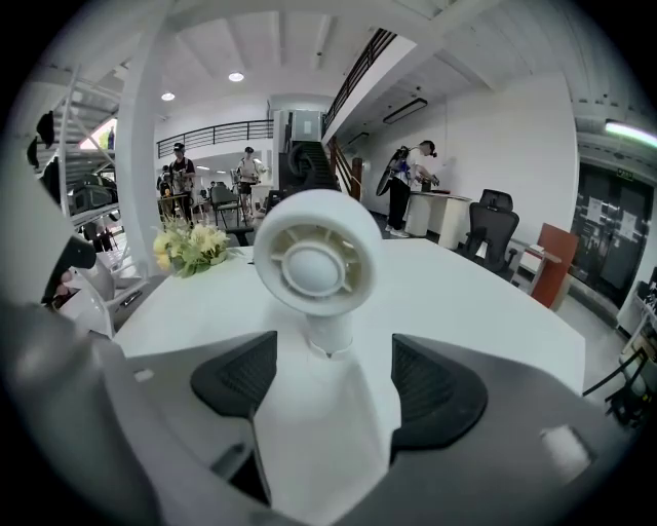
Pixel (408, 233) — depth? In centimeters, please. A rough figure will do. 249 centimeters.
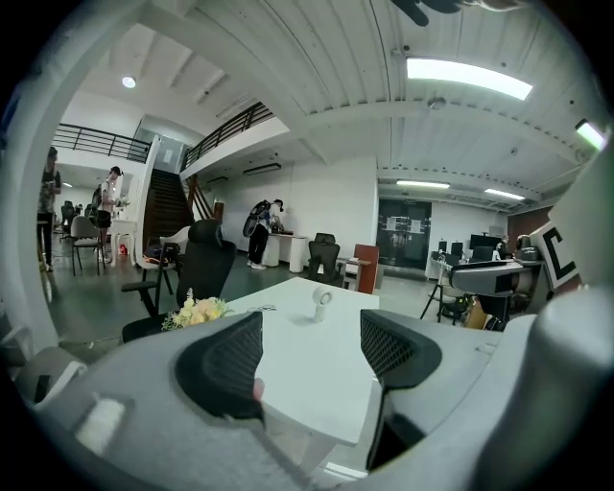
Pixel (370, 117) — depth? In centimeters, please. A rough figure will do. 141 centimeters.
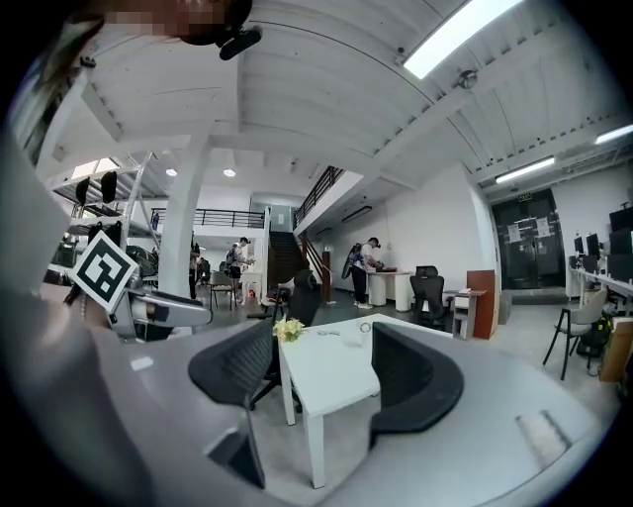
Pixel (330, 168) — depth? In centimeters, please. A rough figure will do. 379 centimeters.
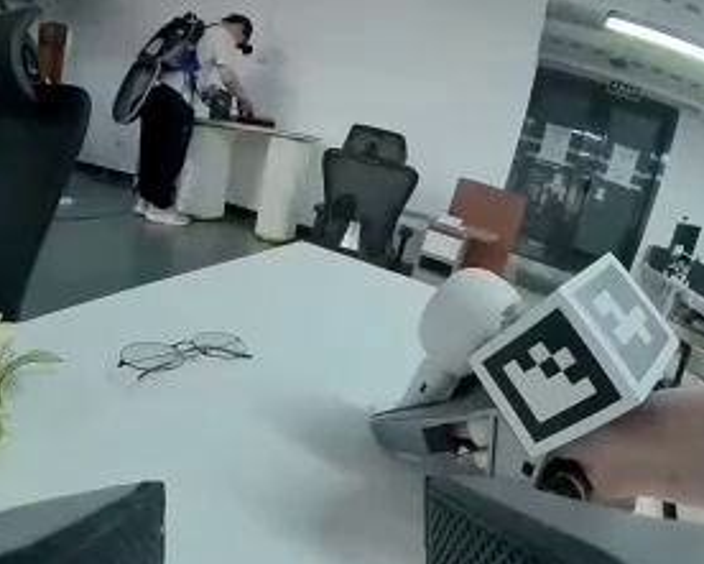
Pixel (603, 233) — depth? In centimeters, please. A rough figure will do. 456 centimeters.
